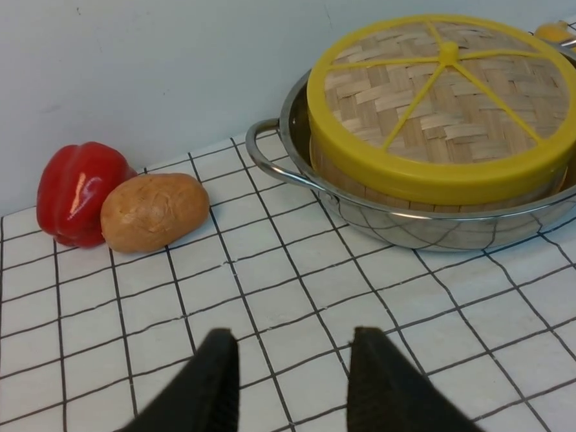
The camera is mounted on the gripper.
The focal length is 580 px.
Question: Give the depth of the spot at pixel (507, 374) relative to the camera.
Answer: ~37.9 cm

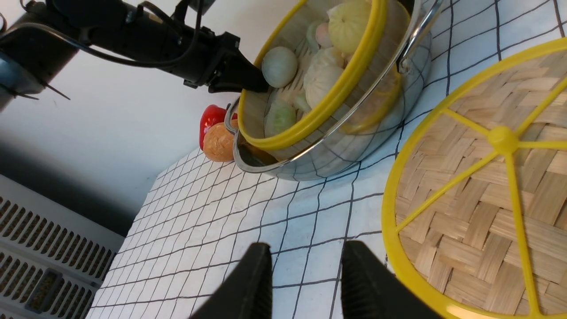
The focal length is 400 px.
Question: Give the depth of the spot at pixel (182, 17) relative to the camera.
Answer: ~43.3 cm

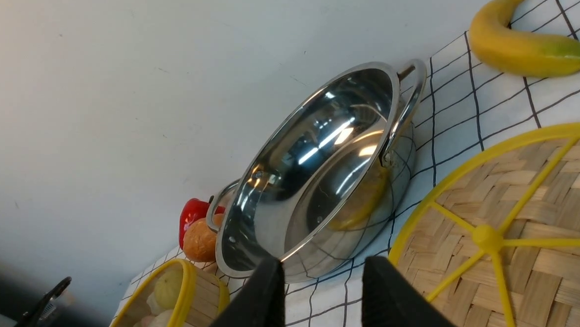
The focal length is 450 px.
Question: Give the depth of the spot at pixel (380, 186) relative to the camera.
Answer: ~39.2 cm

